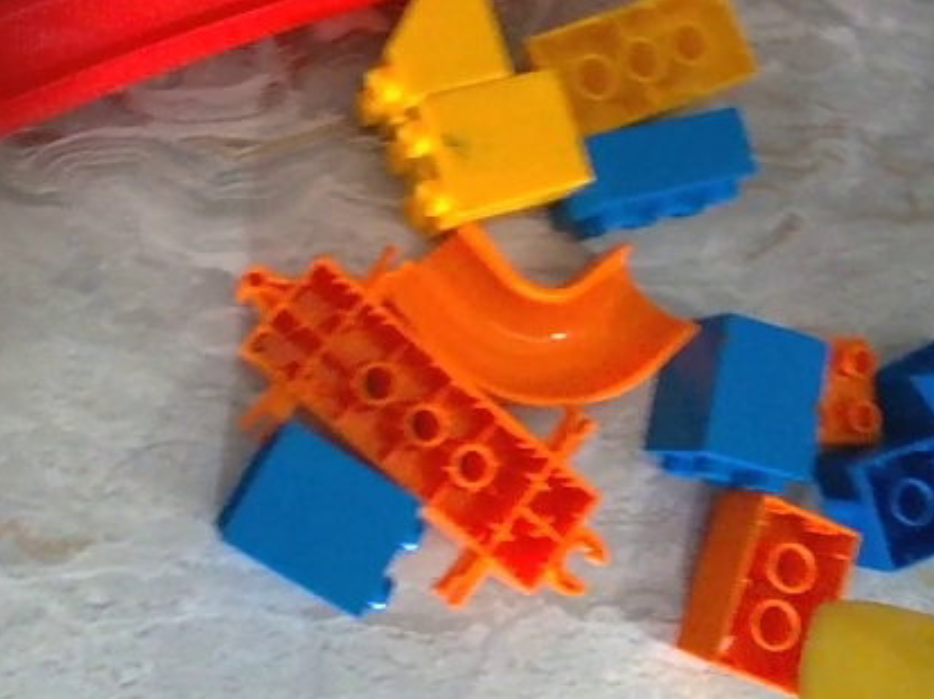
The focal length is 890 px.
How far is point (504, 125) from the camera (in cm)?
22.7
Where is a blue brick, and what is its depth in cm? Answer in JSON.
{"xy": [321, 517], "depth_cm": 20.6}
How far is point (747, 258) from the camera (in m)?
0.27
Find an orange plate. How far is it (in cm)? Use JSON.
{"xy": [423, 438], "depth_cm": 22.7}
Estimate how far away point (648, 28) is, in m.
0.25
